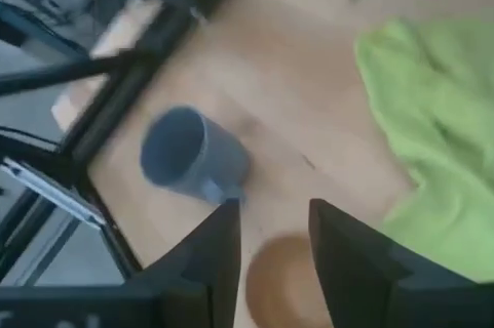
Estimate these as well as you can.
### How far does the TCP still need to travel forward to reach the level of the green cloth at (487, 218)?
Roughly 5 in.

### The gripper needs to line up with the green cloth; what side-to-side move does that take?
Right 6 in.

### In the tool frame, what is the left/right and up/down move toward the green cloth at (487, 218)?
Right 6 in, down 3 in.

